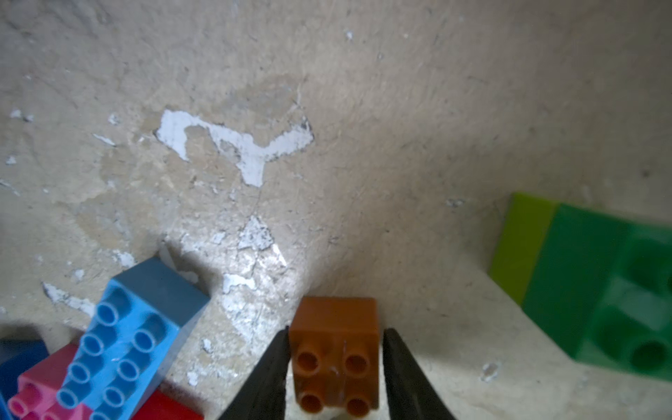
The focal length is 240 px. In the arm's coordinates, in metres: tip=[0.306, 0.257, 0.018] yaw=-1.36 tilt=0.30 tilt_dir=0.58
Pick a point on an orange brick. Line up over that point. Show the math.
Orange brick: pixel (334, 356)
Where the gripper would land: (336, 344)
Gap right in the picture ≈ 0.001 m
Gap up in the picture ≈ 0.005 m (measured in the arm's xy plane; from this camera angle, the point appears below the landing spot)
Picture right, in the arm's axes = (cos(yaw), sin(yaw)) = (cos(-1.36), sin(-1.36)) = (0.209, -0.978)
Picture up, in the arm's axes = (-sin(yaw), cos(yaw)) = (0.978, 0.209)
Move = gap right · picture right + gap up · picture up = 0.001 · (0.209, -0.978) + 0.005 · (0.978, 0.209) = (0.005, 0.000) m
Goal = tip + move = (0.306, 0.257) + (0.005, 0.000) = (0.311, 0.257) m
Distance to move = √(0.005² + 0.000²) = 0.005 m
Lined up before moving (within 0.02 m)? 0.005 < 0.02, so yes
